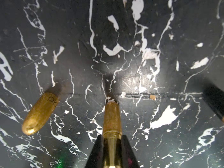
end effector centering move for the loose gold bullet-shaped cap at (40, 113) = Left 2.7 inches, then up 0.7 inches.
depth of the loose gold bullet-shaped cap at (40, 113) = 4.0 inches.
